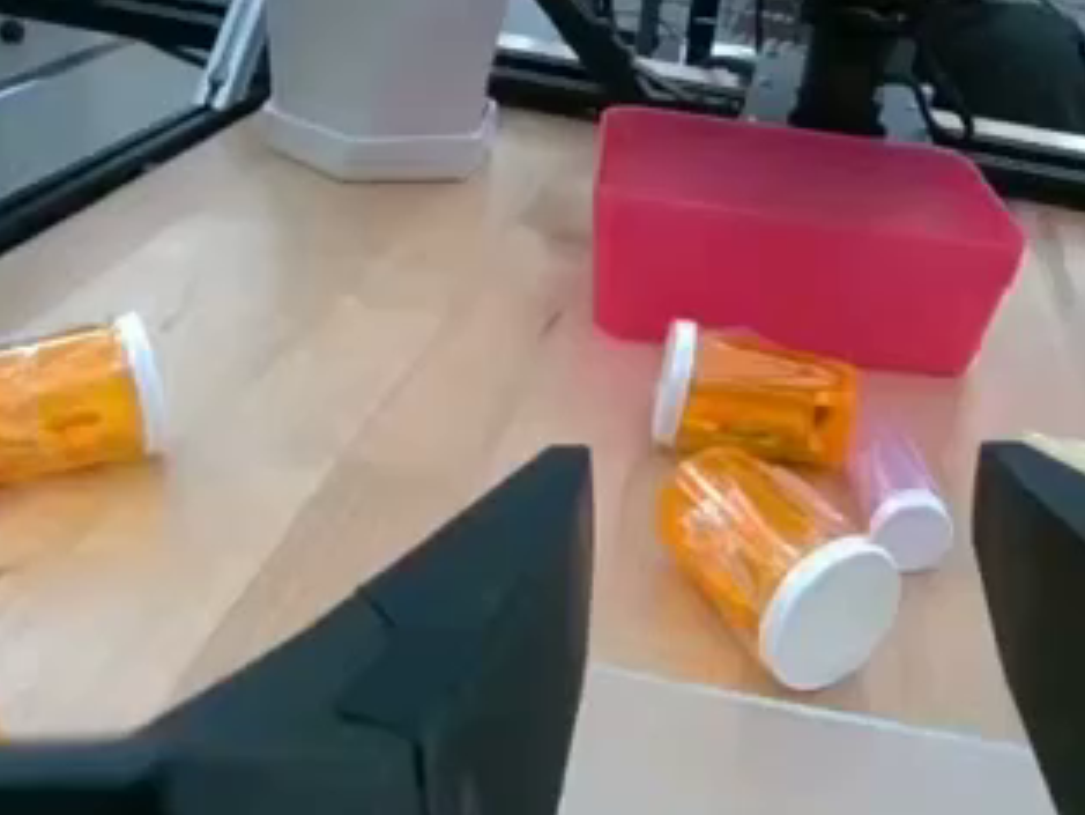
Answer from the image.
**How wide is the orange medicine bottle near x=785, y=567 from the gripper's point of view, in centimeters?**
4.3

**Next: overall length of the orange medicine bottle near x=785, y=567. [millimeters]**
78

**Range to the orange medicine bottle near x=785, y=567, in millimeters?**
298

